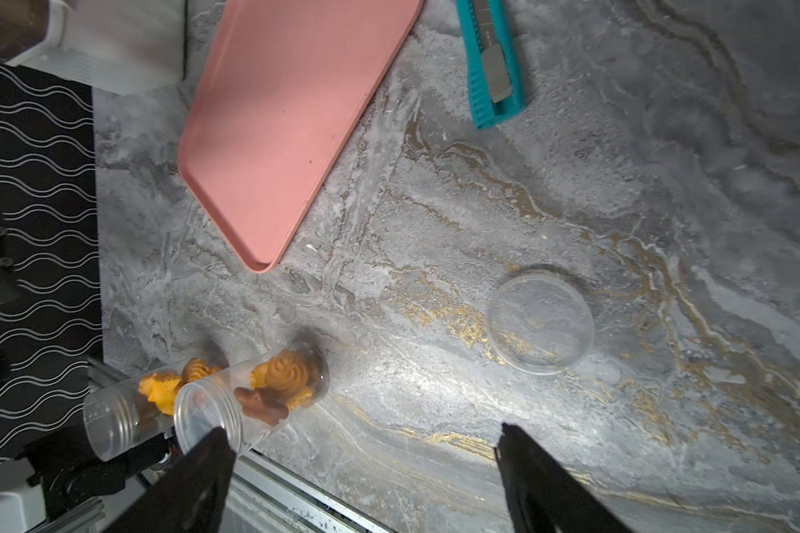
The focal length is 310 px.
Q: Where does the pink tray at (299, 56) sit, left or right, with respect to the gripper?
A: Left
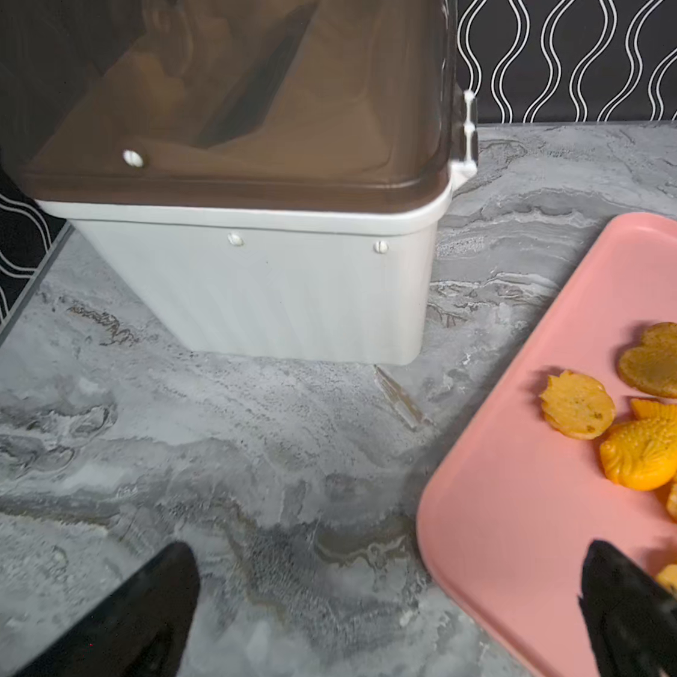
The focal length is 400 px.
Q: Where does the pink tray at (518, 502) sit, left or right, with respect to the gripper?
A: Right
